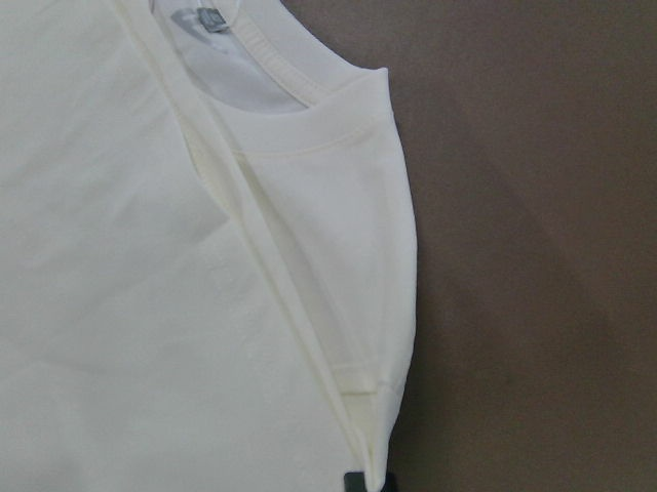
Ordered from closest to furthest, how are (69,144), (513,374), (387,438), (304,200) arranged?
(387,438) → (513,374) → (304,200) → (69,144)

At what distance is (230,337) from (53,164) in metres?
0.128

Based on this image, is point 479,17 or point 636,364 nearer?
point 636,364

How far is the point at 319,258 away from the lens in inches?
8.43

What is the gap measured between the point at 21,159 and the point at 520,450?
0.895 ft

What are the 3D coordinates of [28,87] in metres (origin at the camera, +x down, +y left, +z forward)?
(-0.083, 0.159, 0.249)

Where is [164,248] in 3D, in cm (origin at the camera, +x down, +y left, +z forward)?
(0.2, 7.8, 22.5)

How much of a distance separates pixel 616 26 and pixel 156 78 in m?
0.222

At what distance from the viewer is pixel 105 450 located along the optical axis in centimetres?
21.2

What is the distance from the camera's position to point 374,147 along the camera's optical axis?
0.220 meters

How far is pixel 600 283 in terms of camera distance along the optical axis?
200 millimetres

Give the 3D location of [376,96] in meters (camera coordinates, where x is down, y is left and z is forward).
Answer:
(-0.070, -0.022, 0.225)

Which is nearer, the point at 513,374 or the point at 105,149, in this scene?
the point at 513,374

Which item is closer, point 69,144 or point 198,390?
point 198,390

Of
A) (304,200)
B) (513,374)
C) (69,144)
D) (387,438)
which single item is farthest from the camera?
(69,144)

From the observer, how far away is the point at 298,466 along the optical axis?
19.6 centimetres

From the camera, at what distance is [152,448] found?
20.9 centimetres

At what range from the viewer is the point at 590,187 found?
207 millimetres

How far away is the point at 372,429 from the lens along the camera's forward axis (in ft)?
0.595

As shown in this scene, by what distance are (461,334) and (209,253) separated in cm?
11.9

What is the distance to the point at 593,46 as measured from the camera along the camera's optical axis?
8.57 inches

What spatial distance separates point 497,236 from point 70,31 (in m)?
0.243

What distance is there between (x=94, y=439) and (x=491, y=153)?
0.221 meters
